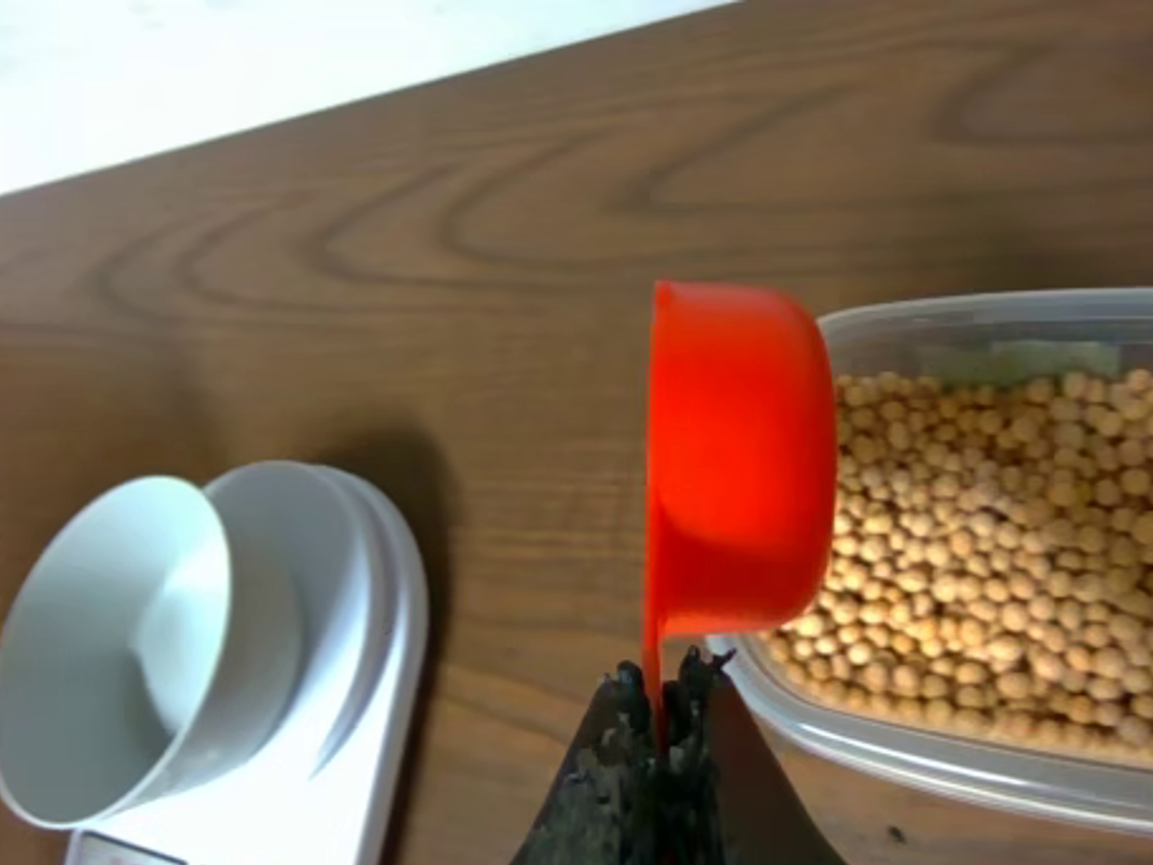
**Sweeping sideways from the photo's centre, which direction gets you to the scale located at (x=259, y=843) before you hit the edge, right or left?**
left

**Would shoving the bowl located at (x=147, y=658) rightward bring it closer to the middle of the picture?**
yes

